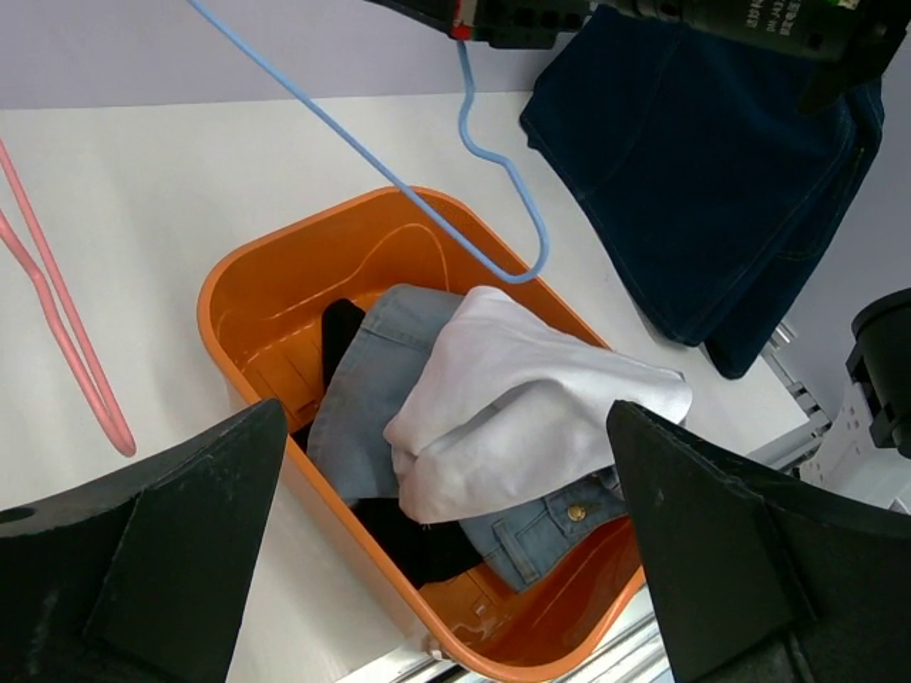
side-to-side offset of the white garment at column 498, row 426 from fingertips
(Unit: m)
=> From here, 0.027 metres to the right.
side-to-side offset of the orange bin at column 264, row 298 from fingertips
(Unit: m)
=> From here, 0.172 metres to the left.
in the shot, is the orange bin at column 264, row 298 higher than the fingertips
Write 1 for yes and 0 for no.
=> 1.
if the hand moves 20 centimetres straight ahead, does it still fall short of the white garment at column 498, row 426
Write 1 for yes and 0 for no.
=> 0
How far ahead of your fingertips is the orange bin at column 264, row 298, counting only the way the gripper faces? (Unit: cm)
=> Around 26.9 centimetres forward.
